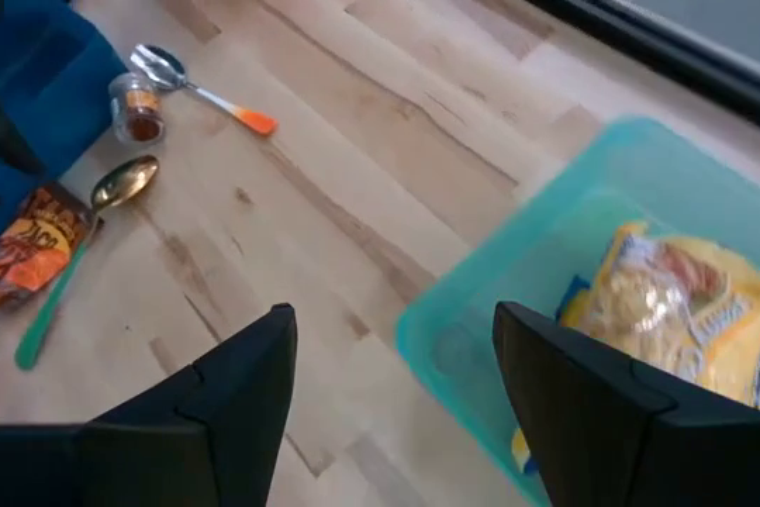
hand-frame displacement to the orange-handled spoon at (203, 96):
Left 0.155 m, up 0.042 m and forward 0.342 m.
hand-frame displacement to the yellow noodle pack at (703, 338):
Right 0.138 m, down 0.050 m and forward 0.077 m.
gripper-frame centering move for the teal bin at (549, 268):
Right 0.109 m and down 0.057 m.
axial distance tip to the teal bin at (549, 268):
0.174 m.
